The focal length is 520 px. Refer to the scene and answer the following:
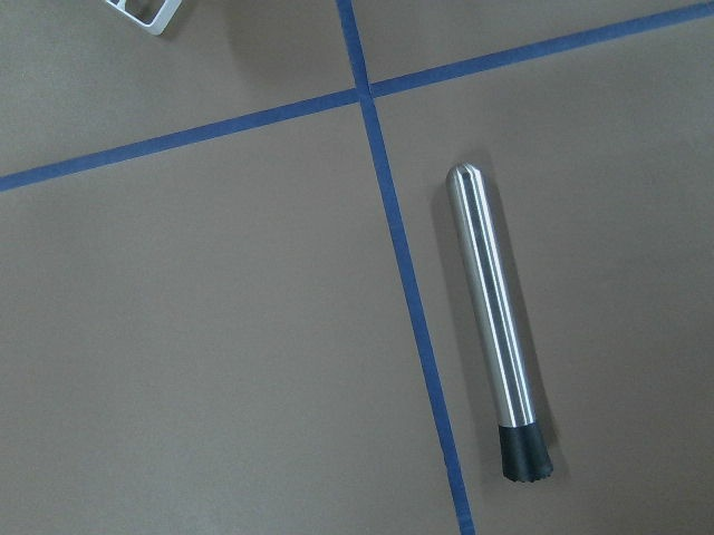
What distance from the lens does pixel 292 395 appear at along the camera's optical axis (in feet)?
1.174

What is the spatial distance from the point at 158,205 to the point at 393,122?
0.170 metres

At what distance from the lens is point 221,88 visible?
353mm

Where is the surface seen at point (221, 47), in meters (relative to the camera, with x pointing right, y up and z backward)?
(-0.092, 0.152, -0.352)

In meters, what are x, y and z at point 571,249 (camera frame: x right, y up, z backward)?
(0.144, 0.014, -0.349)

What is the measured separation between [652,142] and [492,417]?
0.701ft

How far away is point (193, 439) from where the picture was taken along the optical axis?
0.361 meters

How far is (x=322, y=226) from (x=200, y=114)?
113 millimetres

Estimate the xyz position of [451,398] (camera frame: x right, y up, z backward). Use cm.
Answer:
(6.4, -8.8, -35.5)

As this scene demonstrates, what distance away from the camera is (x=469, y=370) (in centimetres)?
35.4

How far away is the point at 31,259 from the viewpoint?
1.182 feet

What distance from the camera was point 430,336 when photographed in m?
0.354

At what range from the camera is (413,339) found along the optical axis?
0.354m

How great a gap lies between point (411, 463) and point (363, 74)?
267 millimetres

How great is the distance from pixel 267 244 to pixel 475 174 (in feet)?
0.481

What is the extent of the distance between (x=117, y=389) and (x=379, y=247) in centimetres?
20.7

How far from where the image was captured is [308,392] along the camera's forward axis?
35.8 centimetres

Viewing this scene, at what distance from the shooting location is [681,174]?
34.6 centimetres
